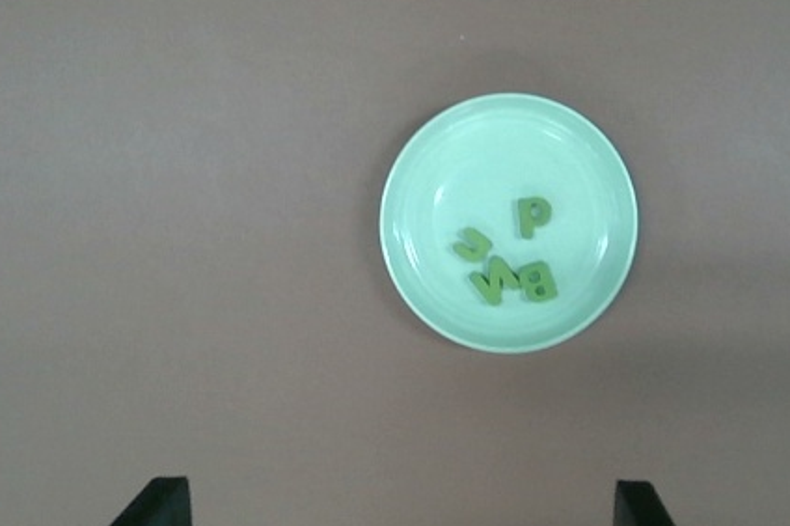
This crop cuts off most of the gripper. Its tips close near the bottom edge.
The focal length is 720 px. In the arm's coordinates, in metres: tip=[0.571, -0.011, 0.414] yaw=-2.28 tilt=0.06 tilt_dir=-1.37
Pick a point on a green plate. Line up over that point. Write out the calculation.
Green plate: pixel (498, 152)
Where the gripper would land: (415, 310)
Gap right in the image ~ 0.068 m
Gap up in the image ~ 0.122 m
Image right, in the arm's axes = (cos(yaw), sin(yaw)) = (cos(-2.28), sin(-2.28)) = (-0.651, -0.759)
Image up, in the arm's axes = (-sin(yaw), cos(yaw)) = (0.759, -0.651)
Move = gap right * image right + gap up * image up = 0.068 * (-0.651, -0.759) + 0.122 * (0.759, -0.651) = (0.048, -0.131) m
Goal = tip + move = (0.571, -0.011) + (0.048, -0.131) = (0.619, -0.142) m
Distance to move = sqrt(0.048**2 + (-0.131)**2) = 0.140 m
Lined up before moving (within 0.02 m)? 0.140 >= 0.02, so no
